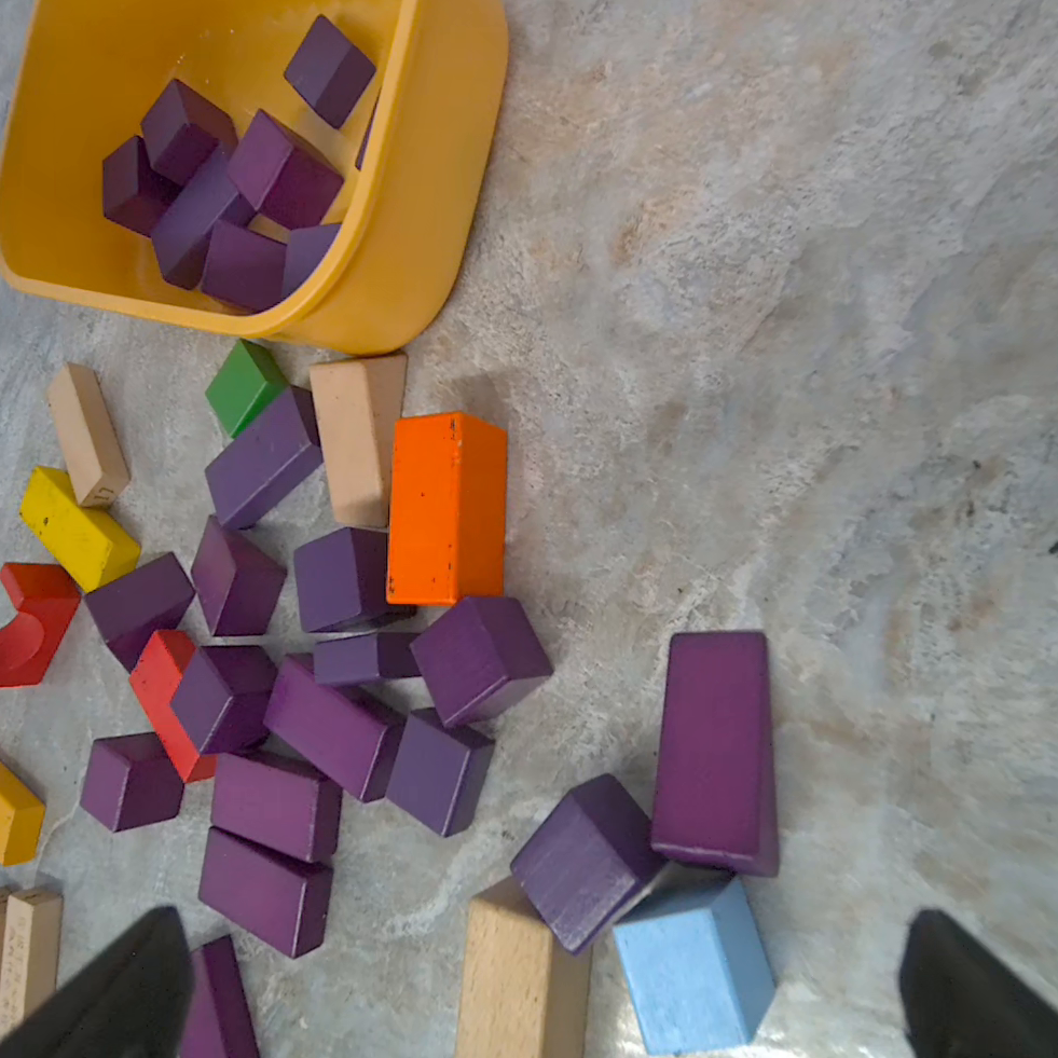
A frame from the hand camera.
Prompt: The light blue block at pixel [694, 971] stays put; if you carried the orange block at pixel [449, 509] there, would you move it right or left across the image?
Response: right

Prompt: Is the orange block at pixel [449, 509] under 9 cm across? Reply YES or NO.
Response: YES

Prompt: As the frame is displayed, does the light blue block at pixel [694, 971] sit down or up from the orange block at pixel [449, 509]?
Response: down

